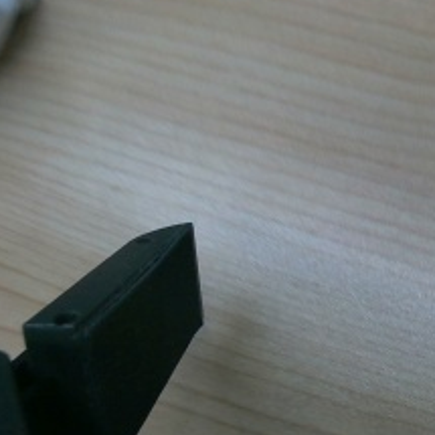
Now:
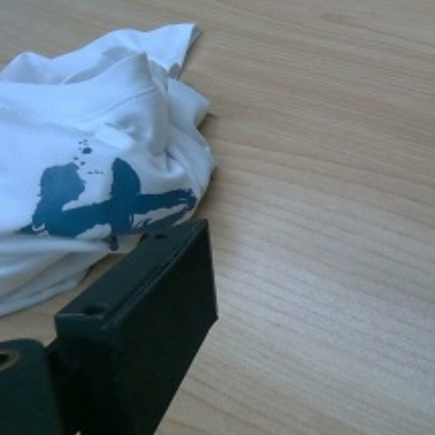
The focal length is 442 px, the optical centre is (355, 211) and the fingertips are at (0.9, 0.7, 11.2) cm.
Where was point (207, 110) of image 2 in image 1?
out of view
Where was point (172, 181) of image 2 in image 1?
out of view
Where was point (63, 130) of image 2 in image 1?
out of view
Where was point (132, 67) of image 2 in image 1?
out of view
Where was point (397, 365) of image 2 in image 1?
[277, 229]
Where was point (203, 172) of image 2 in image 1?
out of view
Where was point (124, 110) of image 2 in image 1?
out of view
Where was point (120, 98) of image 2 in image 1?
out of view
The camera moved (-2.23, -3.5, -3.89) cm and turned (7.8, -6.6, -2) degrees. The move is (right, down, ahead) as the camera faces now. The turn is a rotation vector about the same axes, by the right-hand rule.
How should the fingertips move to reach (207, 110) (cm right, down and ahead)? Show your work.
Match in image 1: out of view, so can't triangulate
Depth ≈ 22.5 cm
Right of the camera = (x - centre x) · depth / focal length = (207 - 355) · 22.5 / 442 = -7.5 cm
Down from the camera = (y - centre y) · depth / focal length = (110 - 211) · 22.5 / 442 = -5.1 cm
Offset = (right, down, depth) - fingertips = (-7.5, -5.1, 22.5) - (0.9, 0.7, 11.2) = (-8.4, -5.8, 11.3) cm
Between the fingers? no
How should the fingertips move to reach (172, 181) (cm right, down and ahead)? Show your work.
Match in image 1: out of view, so can't triangulate
Depth ≈ 16.9 cm
Right of the camera = (x - centre x) · depth / focal length = (172 - 355) · 16.9 / 442 = -7.0 cm
Down from the camera = (y - centre y) · depth / focal length = (181 - 211) · 16.9 / 442 = -1.1 cm
Offset = (right, down, depth) - fingertips = (-7.0, -1.1, 16.9) - (0.9, 0.7, 11.2) = (-7.9, -1.8, 5.7) cm
Between the fingers? no
